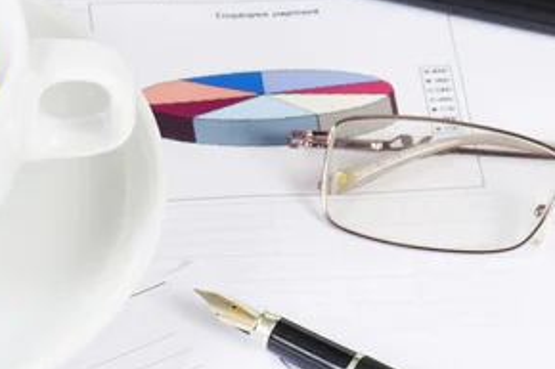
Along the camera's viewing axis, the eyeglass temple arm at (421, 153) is 58.7 cm out.
